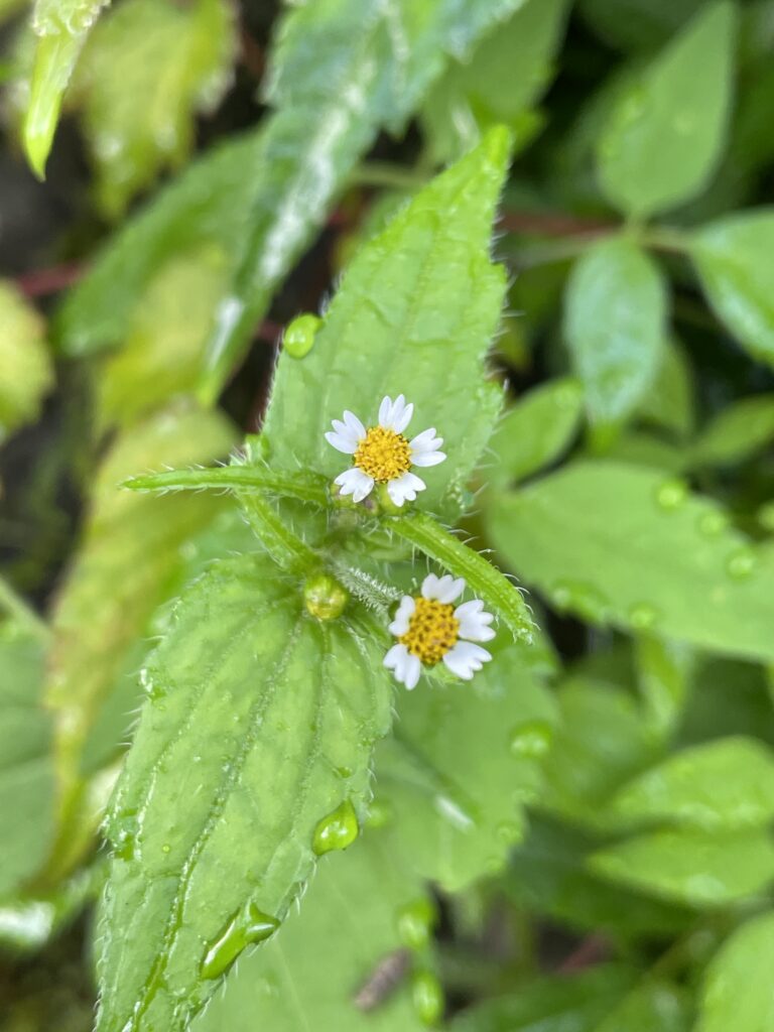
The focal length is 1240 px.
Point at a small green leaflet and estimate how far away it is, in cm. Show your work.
Position in the image: (407, 332)
Endpoints: (331, 477), (504, 130)
Size in the image = √((504 - 331)² + (477 - 130)²) = 388 px
Actual size ≈ 2.3 cm
Distance = focal length · actual size / size in the image = 1240 · 2.3 / 388 = 7.4 cm
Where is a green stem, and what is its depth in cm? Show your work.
Position in the image: (232, 482)
Endpoints: (125, 480), (326, 486)
Size in the image = √((326 - 125)² + (486 - 480)²) = 201 px
Actual size ≈ 1.0 cm
Distance = focal length · actual size / size in the image = 1240 · 1.0 / 201 = 6.2 cm
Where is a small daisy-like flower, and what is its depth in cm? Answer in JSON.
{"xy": [384, 453], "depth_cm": 6.8}
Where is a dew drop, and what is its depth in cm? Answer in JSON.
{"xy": [238, 938], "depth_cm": 6.2}
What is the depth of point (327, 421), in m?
0.07
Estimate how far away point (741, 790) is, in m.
0.09
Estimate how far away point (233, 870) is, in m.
0.06
